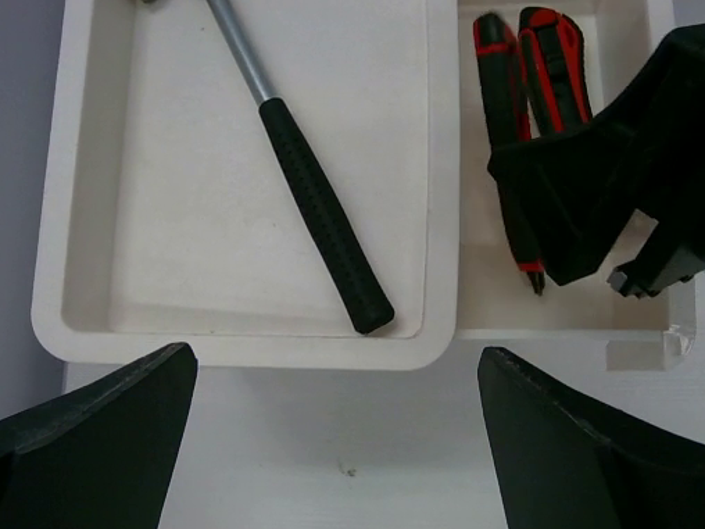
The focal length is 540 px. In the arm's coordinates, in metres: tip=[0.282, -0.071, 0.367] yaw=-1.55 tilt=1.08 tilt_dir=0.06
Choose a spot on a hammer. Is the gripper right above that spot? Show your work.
Hammer: at (312, 217)
Going straight down, the gripper lands at: (361, 374)
Error right in the picture ≈ -0.023 m
Error up in the picture ≈ 0.076 m
Picture right, in the arm's axes = (cos(yaw), sin(yaw)) = (cos(-1.55), sin(-1.55)) = (0.021, -1.000)
Picture up, in the arm's axes = (-sin(yaw), cos(yaw)) = (1.000, 0.021)
Move = error right × picture right + error up × picture up = -0.023 × (0.021, -1.000) + 0.076 × (1.000, 0.021) = (0.076, 0.025) m
New position = tip + move = (0.282, -0.071) + (0.076, 0.025) = (0.358, -0.046) m
Distance to move = √(0.076² + 0.025²) = 0.080 m
Lined up (within 0.02 m)? 0.080 ≥ 0.02, so no
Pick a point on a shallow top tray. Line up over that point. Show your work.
Shallow top tray: at (50, 231)
Going straight down, the gripper lands at: (361, 374)
Error right in the picture ≈ -0.144 m
Error up in the picture ≈ 0.065 m
Picture right, in the arm's axes = (cos(yaw), sin(yaw)) = (cos(-1.55), sin(-1.55)) = (0.021, -1.000)
Picture up, in the arm's axes = (-sin(yaw), cos(yaw)) = (1.000, 0.021)
Move = error right × picture right + error up × picture up = -0.144 × (0.021, -1.000) + 0.065 × (1.000, 0.021) = (0.062, 0.145) m
New position = tip + move = (0.282, -0.071) + (0.062, 0.145) = (0.344, 0.074) m
Distance to move = √(0.062² + 0.145²) = 0.158 m
Already lined up (within 0.02 m)? 0.158 ≥ 0.02, so no
